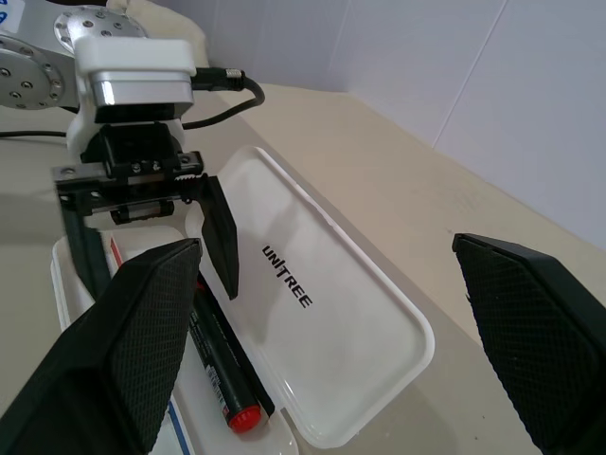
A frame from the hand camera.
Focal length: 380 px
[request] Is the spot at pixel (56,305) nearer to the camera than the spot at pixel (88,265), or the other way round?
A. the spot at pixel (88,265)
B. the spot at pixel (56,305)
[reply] A. the spot at pixel (88,265)
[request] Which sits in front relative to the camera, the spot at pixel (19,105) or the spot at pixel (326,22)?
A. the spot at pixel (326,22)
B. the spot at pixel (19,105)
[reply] B. the spot at pixel (19,105)
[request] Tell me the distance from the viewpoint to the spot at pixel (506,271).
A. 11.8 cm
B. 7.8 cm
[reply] B. 7.8 cm
